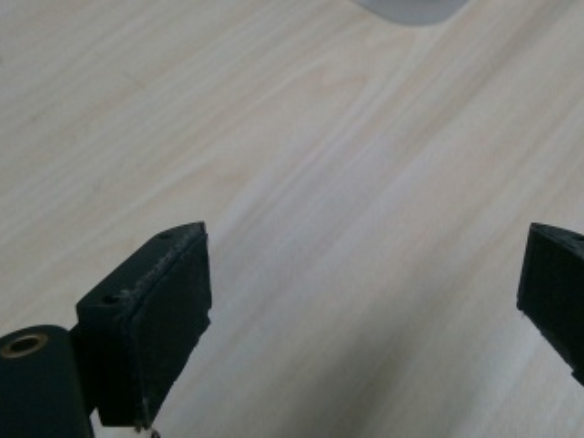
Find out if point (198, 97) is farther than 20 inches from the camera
No
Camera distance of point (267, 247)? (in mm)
It's roughly 164 millimeters from the lens.
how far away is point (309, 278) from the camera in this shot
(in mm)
It's about 156 millimeters away.
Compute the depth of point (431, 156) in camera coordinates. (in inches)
Estimated at 6.8 inches.
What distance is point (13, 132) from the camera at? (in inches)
I'd estimate 8.2 inches.
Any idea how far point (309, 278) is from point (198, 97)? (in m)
~0.111 meters
